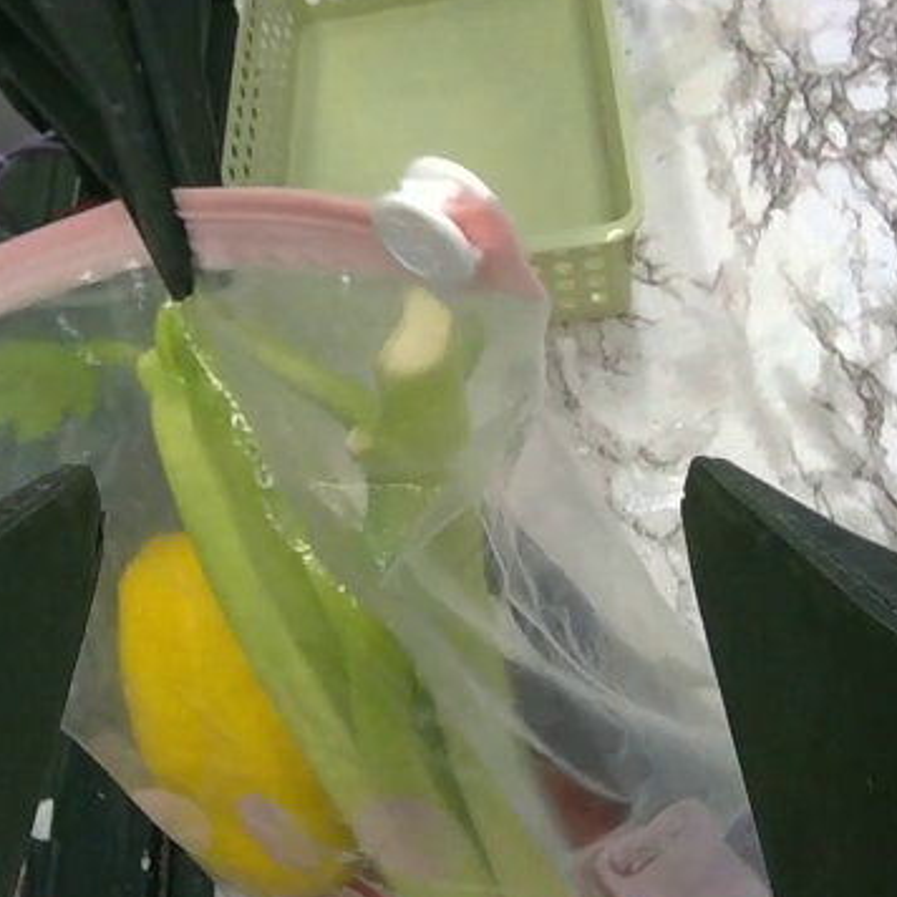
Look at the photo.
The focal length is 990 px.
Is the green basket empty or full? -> The part of the green basket in view looks empty.
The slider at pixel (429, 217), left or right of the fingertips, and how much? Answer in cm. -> Right by 0.6 centimeters.
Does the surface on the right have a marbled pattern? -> Yes, it is pale with dark, marble-like veins.
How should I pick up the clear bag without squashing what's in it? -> Grip it gently by its pink top edge.
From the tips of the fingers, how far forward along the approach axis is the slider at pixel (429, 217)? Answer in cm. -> Around 3.2 centimeters.
